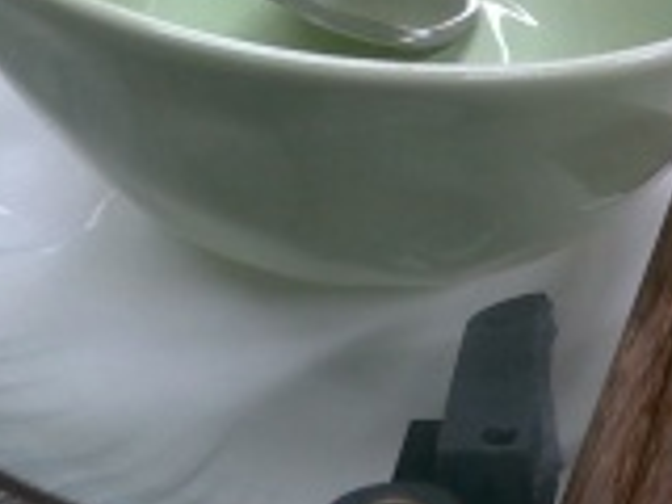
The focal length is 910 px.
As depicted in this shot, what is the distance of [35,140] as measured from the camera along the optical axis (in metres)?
0.171

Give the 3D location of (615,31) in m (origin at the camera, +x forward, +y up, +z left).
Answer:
(0.162, 0.041, -0.051)

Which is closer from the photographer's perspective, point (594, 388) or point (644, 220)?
point (594, 388)

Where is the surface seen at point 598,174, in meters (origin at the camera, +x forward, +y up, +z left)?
(0.103, 0.009, -0.030)

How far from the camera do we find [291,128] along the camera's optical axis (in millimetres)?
89

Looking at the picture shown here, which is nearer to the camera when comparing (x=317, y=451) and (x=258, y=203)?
(x=258, y=203)

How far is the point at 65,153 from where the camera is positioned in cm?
17.2

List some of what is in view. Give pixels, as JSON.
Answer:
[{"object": "chopsticks", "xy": [669, 443]}]

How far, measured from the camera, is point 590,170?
0.327 ft

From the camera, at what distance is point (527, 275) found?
16.1 cm

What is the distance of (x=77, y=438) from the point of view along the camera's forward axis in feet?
0.405

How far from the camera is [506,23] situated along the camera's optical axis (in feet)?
0.587

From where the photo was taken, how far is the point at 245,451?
0.140 meters

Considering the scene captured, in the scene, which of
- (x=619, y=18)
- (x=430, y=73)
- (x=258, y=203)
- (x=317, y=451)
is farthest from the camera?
(x=619, y=18)

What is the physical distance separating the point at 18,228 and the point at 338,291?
0.050 metres

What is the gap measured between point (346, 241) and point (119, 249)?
6.4cm

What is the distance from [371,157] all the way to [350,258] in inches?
1.03

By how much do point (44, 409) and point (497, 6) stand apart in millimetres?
110
